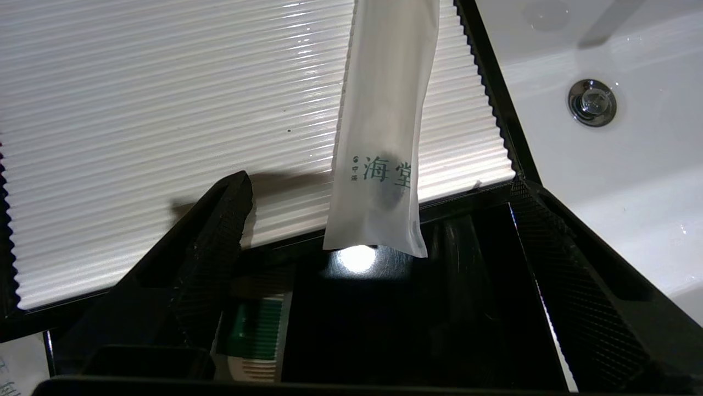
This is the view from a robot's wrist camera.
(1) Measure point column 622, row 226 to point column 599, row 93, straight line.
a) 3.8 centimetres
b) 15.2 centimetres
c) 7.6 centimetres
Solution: b) 15.2 centimetres
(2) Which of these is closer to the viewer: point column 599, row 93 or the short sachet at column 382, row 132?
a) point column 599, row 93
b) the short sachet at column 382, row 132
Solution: b) the short sachet at column 382, row 132
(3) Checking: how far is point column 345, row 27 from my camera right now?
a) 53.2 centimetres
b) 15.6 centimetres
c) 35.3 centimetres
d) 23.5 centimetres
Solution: b) 15.6 centimetres
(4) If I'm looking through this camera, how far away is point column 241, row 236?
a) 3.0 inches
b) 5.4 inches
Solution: b) 5.4 inches
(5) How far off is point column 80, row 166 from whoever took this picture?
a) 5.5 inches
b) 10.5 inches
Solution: a) 5.5 inches
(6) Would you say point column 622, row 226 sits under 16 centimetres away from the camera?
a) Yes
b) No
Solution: b) No
